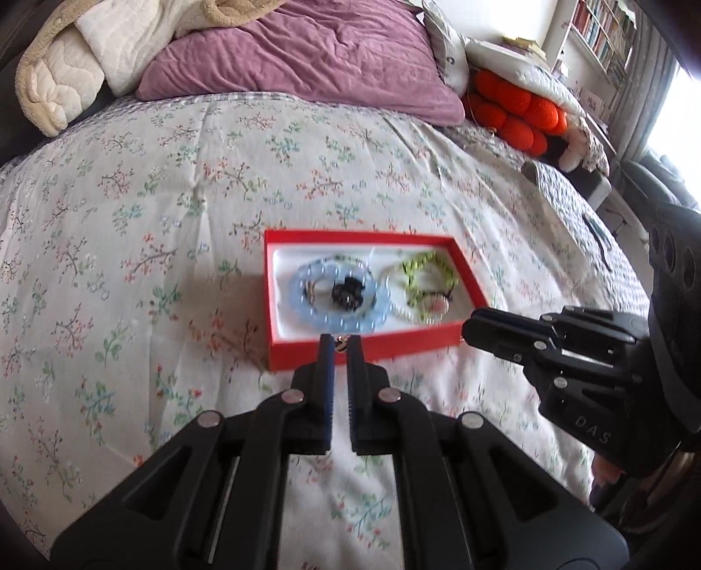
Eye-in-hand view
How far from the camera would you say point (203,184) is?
269 millimeters.
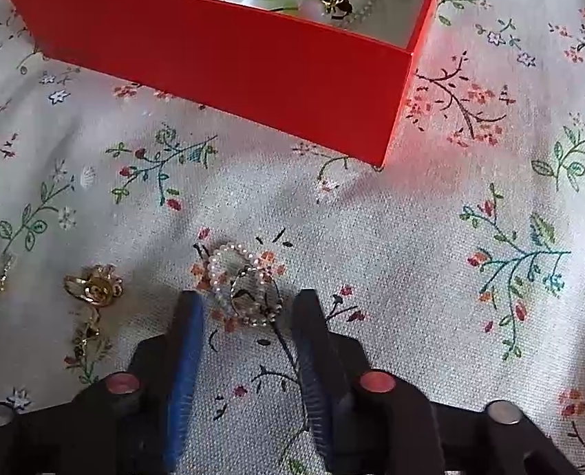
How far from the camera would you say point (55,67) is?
170 millimeters.
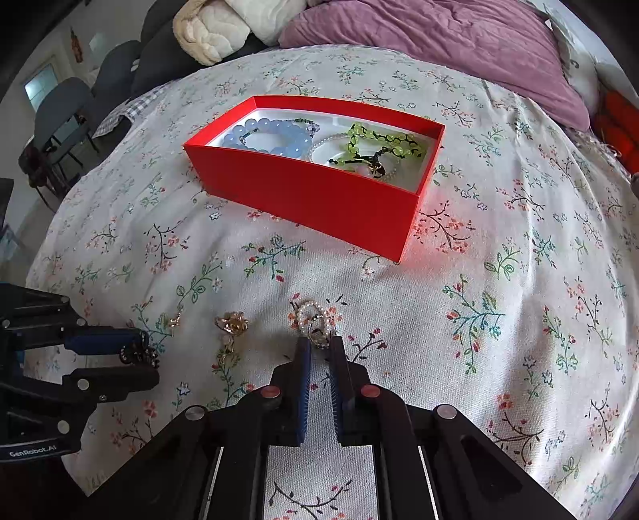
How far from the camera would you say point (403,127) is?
150 millimeters.
